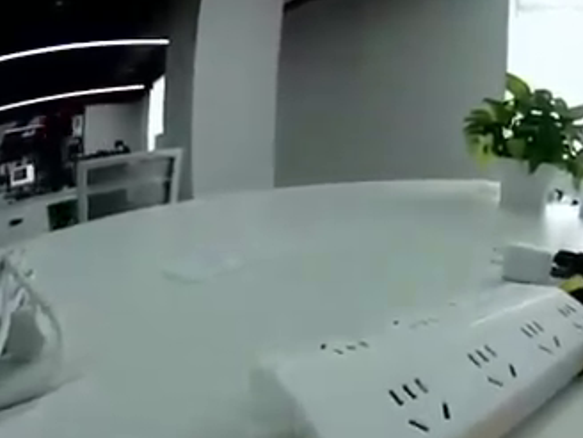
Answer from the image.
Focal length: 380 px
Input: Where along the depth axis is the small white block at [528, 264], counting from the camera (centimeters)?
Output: 30.7 cm
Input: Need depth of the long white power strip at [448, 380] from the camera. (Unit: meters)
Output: 0.119 m
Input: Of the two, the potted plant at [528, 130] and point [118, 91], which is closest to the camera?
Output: the potted plant at [528, 130]
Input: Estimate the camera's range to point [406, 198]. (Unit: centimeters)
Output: 86.6 cm
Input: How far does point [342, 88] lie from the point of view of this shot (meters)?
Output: 3.088 m
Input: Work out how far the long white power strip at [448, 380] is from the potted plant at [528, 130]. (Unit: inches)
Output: 35.8 in
